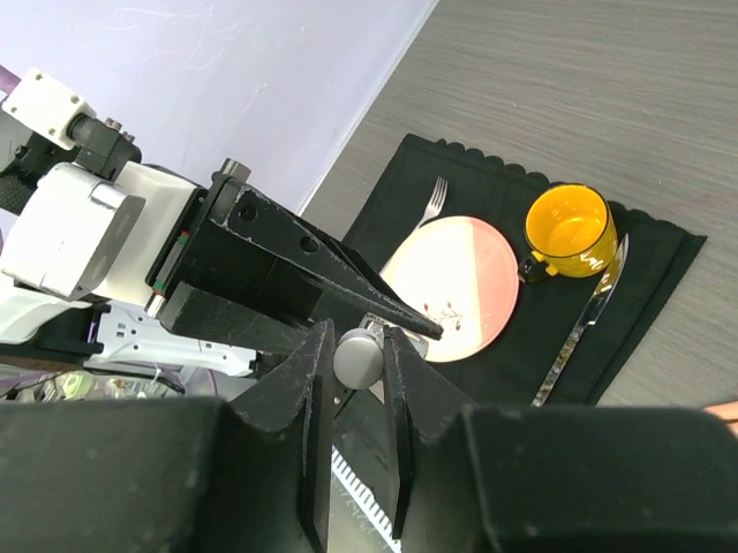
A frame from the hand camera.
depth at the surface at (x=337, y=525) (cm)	64.0
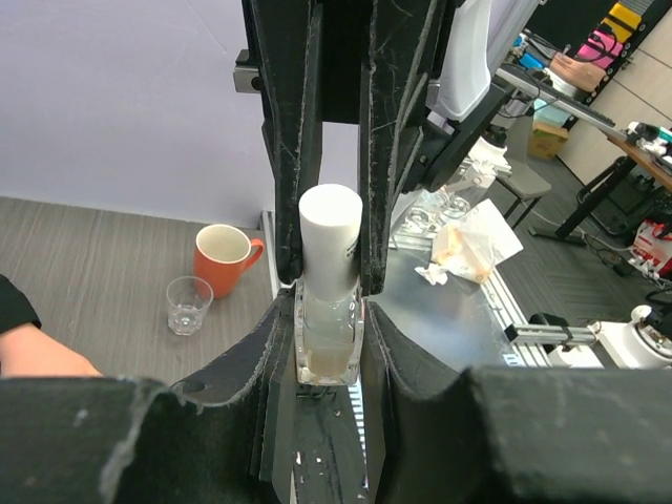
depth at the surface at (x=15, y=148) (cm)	64.9
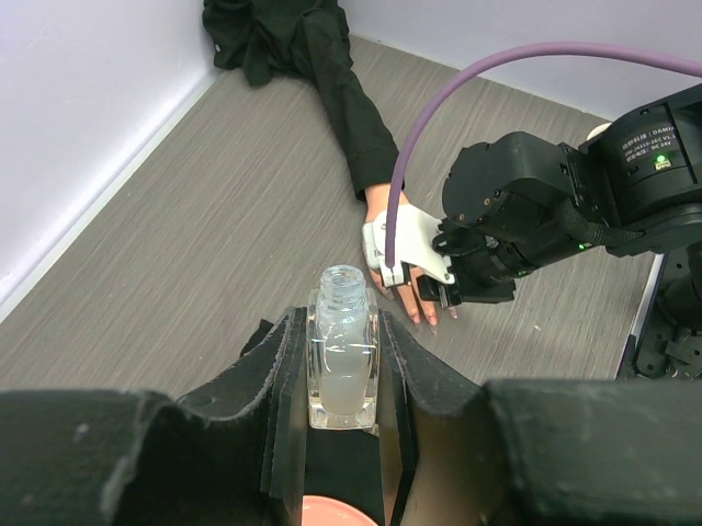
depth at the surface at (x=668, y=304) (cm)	49.0
